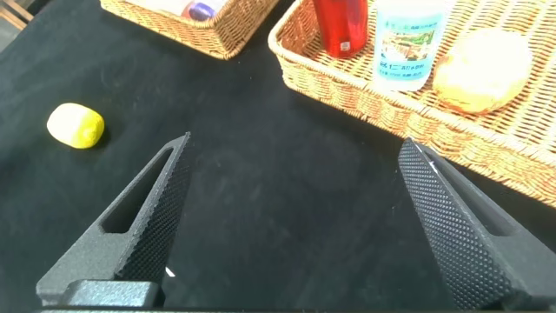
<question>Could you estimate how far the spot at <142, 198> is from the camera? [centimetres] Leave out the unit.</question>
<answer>9.5</answer>
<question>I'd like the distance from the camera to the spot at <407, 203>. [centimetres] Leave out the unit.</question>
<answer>27.7</answer>
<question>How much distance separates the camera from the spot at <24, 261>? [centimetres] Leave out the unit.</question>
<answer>38.5</answer>
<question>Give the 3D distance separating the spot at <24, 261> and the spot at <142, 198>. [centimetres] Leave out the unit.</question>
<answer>43.6</answer>
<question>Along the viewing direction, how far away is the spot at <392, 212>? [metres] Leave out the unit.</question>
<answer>0.278</answer>
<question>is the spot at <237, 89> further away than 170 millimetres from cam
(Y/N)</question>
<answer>Y</answer>
